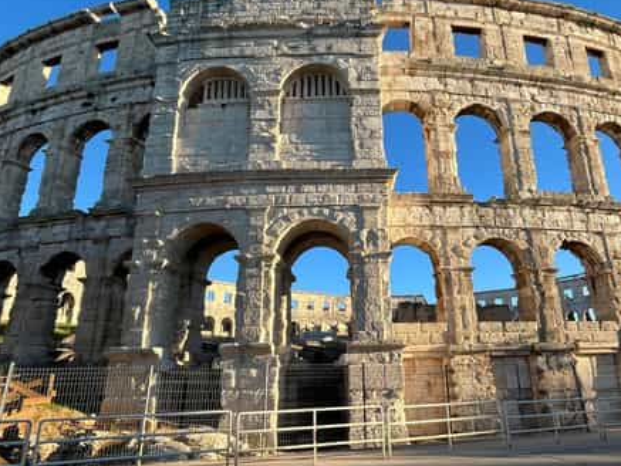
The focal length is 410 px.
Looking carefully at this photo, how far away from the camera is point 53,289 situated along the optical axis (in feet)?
55.2

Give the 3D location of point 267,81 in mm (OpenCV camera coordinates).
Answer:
(-1299, -5073, 14573)

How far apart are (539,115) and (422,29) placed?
6.05 m

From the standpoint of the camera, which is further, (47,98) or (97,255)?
(47,98)

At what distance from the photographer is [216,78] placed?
15445 millimetres

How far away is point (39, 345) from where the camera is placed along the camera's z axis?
15.9 metres

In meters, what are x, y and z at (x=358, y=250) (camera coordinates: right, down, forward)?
(1.49, 0.53, 12.01)

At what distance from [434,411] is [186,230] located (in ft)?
30.8

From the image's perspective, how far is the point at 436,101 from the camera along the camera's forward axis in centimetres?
1593

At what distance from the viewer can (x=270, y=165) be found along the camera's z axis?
43.9ft

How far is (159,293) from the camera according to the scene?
1267 cm

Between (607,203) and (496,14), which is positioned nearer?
(607,203)

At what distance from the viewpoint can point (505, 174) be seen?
1533 centimetres

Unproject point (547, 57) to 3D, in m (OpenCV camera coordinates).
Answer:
(10.59, -7.78, 17.55)

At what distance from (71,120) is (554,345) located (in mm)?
20724

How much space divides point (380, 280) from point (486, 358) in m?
4.55

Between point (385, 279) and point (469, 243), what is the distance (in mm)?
3983

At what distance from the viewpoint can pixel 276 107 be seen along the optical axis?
14.2m

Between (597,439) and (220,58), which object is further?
(220,58)

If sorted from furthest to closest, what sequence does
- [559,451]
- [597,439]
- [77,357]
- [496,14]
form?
[496,14] → [77,357] → [597,439] → [559,451]

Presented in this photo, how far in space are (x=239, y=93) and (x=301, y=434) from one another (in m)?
11.5

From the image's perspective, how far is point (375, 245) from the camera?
472 inches

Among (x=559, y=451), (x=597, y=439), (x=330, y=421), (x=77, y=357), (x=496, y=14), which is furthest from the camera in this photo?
(x=496, y=14)
